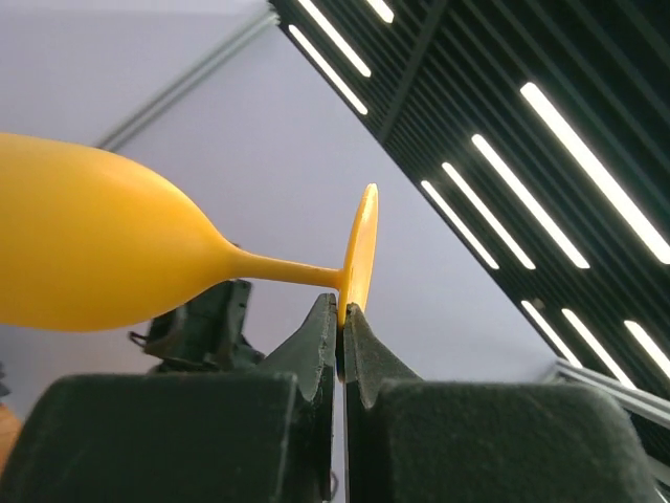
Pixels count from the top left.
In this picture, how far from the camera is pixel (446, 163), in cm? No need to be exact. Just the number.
353
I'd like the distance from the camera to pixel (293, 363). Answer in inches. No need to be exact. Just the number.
3
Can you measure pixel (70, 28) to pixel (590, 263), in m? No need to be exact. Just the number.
3.05
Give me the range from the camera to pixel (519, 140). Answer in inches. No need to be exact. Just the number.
97
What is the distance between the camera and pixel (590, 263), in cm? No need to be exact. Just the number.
277
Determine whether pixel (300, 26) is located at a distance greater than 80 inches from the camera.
Yes
